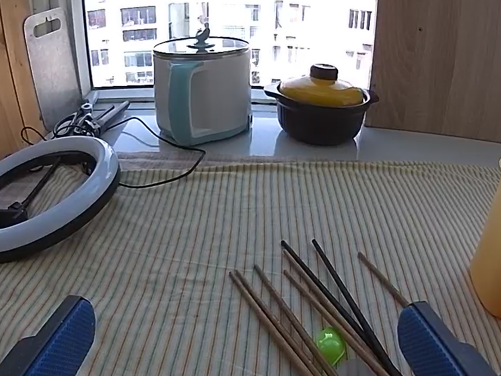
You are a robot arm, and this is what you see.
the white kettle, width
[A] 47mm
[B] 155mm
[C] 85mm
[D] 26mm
[B]
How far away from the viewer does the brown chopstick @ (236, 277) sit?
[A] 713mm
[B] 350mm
[B]
